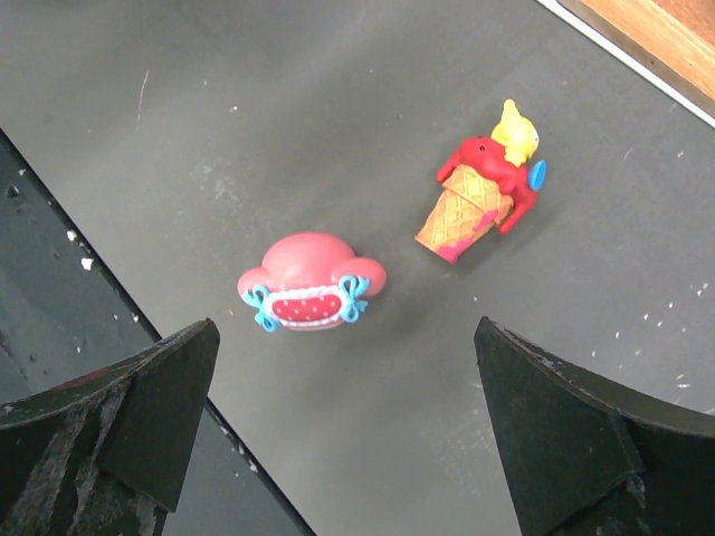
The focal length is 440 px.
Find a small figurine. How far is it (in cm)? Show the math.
Position in the image: (311, 285)
Edges: (267, 330), (350, 247)
Apparent span = √((350 - 267)² + (330 - 247)²) = 117 px
Real span ≈ 4.5 cm
Depth = focal length · real span / apparent span = 440 · 4.5 / 117 = 16.9 cm
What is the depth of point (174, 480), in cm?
11.5
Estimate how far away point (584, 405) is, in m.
0.082
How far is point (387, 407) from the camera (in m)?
0.209
